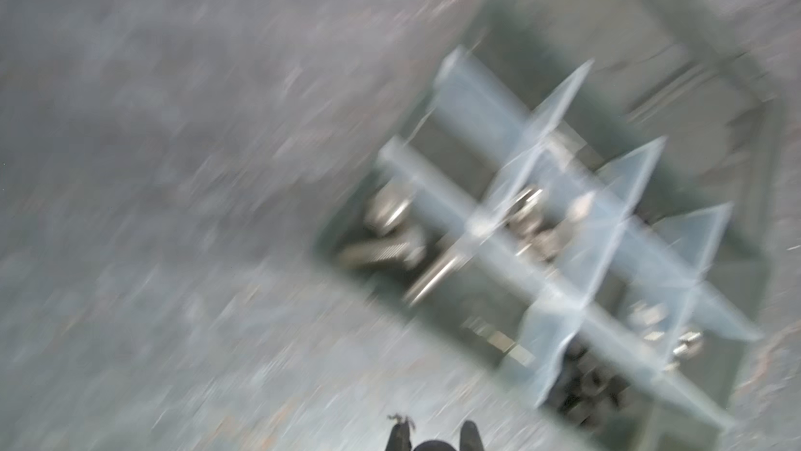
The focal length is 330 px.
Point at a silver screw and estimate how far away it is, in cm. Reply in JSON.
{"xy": [400, 248], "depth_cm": 19.9}
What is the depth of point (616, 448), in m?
0.252
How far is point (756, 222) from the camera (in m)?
0.332
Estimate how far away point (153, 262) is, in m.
0.180
